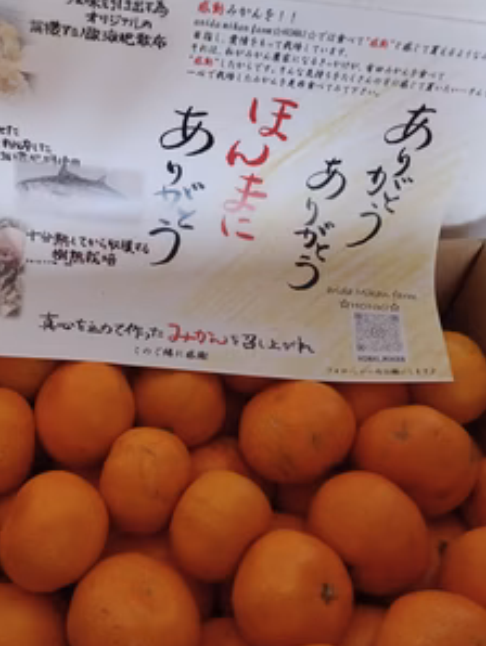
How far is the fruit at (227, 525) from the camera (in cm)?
32.4
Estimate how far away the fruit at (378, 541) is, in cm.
31.5
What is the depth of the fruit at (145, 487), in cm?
34.6
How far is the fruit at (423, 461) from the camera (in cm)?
34.6
